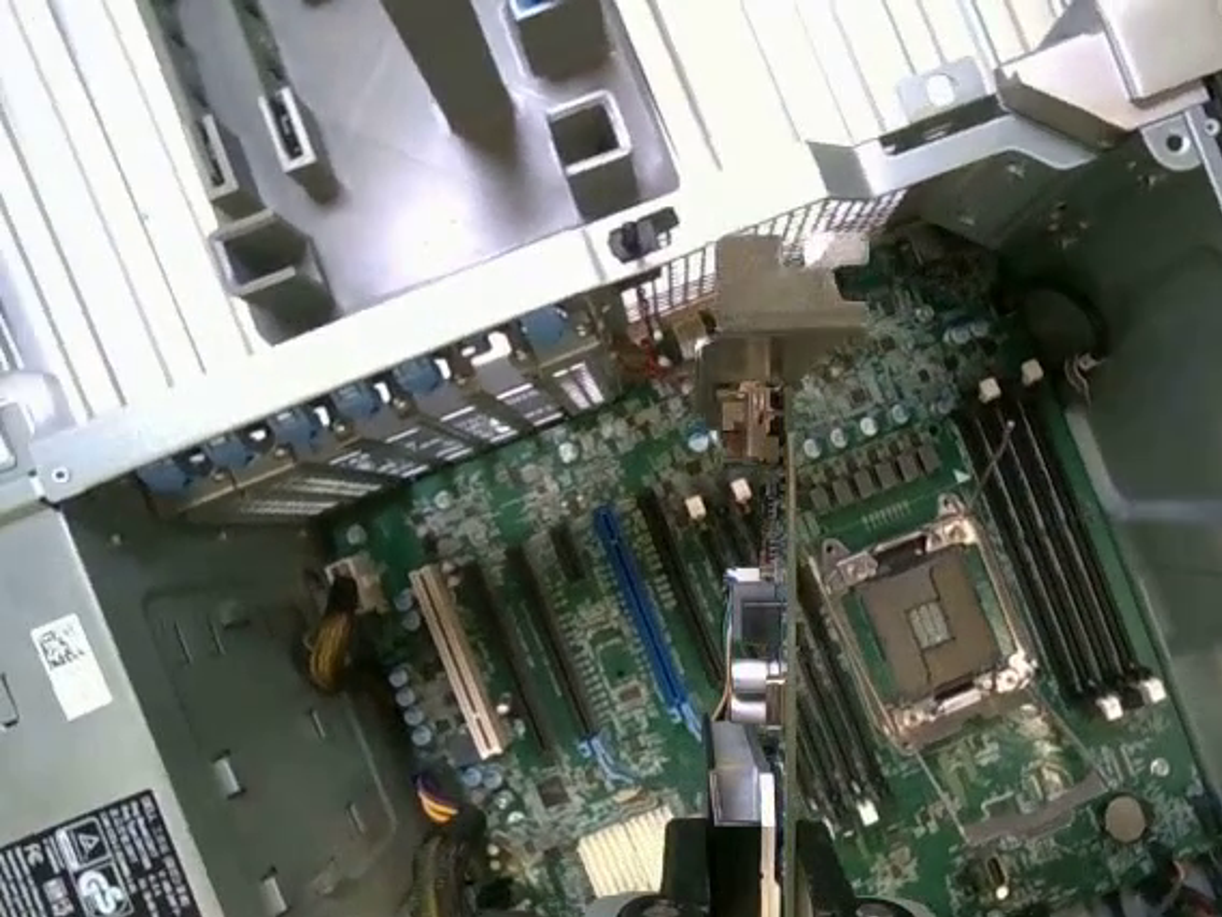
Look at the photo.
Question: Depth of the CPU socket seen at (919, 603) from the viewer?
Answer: 37.4 centimetres.

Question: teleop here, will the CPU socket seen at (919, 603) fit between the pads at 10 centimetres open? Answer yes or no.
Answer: Yes.

